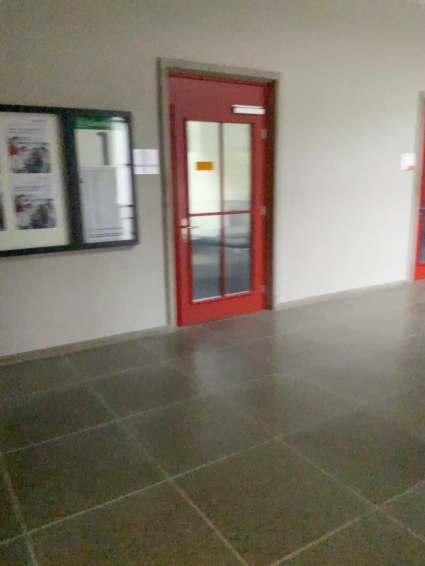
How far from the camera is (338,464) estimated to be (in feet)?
7.87

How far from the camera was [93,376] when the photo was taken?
139 inches

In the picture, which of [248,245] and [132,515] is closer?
[132,515]

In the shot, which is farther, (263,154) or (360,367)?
(263,154)

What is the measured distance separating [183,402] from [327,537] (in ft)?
4.47

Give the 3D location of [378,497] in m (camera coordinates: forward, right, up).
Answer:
(2.15, 0.76, -1.01)

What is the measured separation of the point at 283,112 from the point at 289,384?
2901 mm

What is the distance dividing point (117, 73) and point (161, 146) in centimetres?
69

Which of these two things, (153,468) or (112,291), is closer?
(153,468)

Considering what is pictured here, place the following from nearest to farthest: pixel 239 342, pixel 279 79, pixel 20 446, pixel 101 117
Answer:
pixel 20 446, pixel 101 117, pixel 239 342, pixel 279 79

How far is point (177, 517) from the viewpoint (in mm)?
2041

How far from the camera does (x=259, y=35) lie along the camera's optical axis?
14.8 ft

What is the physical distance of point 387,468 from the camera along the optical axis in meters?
2.36

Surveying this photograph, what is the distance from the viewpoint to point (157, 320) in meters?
4.46

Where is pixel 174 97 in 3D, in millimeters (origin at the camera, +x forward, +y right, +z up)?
(4234, -330, 1617)

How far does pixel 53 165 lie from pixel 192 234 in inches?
64.2

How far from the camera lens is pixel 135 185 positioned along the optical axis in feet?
13.5

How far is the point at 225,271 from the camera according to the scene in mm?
4949

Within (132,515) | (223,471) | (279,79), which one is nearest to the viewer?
(132,515)

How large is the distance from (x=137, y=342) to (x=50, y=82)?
7.37 feet

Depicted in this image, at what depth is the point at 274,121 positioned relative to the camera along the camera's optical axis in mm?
4809

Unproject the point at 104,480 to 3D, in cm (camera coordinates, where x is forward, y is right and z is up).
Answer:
(230, -53, -99)

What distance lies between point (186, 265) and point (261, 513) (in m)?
2.73
